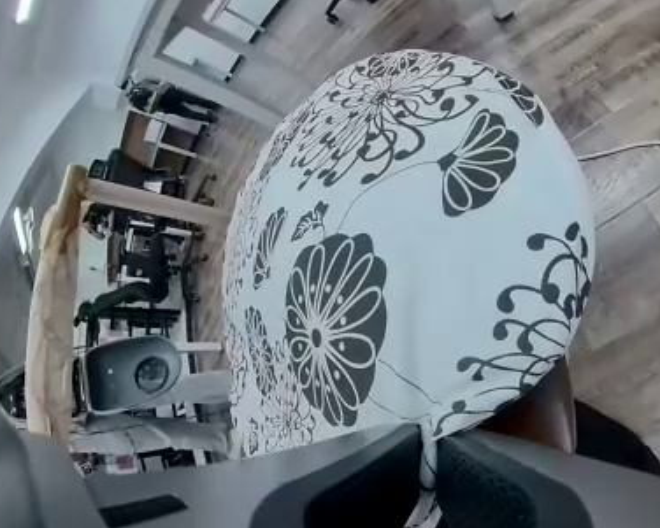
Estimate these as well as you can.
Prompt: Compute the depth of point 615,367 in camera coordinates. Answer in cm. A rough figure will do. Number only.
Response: 26

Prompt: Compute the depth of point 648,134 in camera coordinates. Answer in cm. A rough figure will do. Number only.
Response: 26

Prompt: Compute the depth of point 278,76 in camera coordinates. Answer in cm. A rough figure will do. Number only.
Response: 204

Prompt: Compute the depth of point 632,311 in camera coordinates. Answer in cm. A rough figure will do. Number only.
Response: 26

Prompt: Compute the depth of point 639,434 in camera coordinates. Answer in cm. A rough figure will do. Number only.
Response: 19

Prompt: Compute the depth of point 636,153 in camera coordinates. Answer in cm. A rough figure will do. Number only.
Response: 28

